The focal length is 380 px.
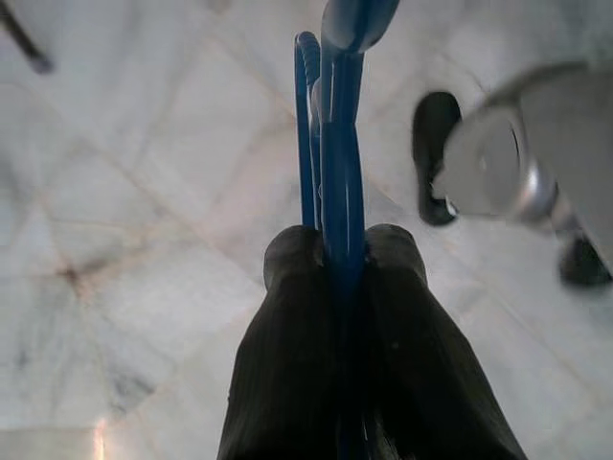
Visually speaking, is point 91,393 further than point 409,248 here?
Yes

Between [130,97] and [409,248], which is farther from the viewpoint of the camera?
[130,97]

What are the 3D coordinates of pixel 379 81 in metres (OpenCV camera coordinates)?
(0.103, -0.210, 0.536)

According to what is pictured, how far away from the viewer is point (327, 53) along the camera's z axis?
2.76 inches

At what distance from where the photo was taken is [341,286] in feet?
0.245

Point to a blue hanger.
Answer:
(335, 143)

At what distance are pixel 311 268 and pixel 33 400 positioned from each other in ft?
2.952

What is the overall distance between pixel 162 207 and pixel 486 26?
543 mm

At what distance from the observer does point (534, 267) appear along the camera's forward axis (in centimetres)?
57.9

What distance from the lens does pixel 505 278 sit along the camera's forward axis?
58.8cm

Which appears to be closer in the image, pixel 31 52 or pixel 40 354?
pixel 31 52

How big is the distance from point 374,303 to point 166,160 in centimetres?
60.0

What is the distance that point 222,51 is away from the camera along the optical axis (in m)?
0.546

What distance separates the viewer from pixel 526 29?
1.647 feet

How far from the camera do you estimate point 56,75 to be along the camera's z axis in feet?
1.934

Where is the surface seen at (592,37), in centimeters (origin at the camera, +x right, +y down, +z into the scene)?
(37.3, -25.3, 49.6)

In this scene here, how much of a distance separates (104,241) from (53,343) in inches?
9.09

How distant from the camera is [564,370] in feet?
1.974
